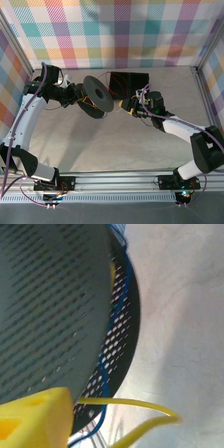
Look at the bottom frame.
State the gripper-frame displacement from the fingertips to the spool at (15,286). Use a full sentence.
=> In gripper coordinates, the offset from the fingertips to the spool at (15,286) is 6.9cm left, 1.9cm up and 5.6cm forward.
